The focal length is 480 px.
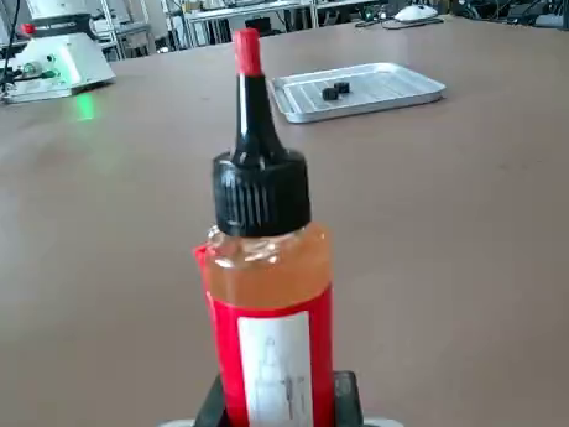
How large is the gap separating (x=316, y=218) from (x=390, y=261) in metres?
0.08

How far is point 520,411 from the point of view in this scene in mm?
158

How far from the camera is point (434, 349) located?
0.632ft

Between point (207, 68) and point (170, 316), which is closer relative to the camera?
point (170, 316)

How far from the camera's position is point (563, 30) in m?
0.92

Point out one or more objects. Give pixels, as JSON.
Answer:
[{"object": "clear plastic bottle", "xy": [276, 352]}]

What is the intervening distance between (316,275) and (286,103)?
1.788 feet

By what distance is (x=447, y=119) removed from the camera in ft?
1.59

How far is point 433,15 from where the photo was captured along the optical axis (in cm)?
145.6

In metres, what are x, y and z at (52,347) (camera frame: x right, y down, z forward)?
(-0.113, 0.066, 0.240)

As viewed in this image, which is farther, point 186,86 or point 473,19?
point 473,19

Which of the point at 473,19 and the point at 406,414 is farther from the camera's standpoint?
the point at 473,19

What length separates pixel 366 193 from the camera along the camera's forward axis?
0.35 metres

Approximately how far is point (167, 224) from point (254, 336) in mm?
256

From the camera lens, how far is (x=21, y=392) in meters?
0.21

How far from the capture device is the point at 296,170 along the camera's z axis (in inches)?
4.17

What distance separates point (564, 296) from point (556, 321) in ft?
0.06

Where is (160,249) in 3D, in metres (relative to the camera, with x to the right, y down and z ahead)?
(-0.081, 0.024, 0.319)
